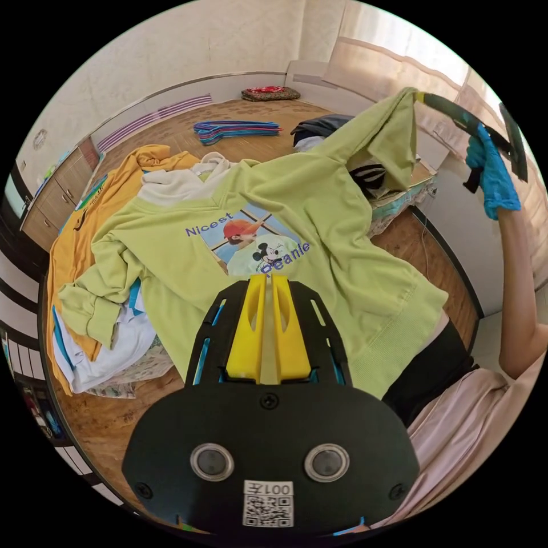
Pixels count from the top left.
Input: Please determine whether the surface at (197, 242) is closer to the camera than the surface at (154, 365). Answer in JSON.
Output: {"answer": true}
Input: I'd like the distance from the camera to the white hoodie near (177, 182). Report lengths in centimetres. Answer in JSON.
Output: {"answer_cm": 32.6}
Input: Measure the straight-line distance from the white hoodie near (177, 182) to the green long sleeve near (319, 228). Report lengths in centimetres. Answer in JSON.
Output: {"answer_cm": 37.3}
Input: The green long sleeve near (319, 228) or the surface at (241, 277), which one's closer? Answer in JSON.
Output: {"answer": "surface at (241, 277)"}
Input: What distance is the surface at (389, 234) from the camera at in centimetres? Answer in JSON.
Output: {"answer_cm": 116.4}
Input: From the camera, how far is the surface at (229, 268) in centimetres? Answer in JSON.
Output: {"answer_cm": 27.6}
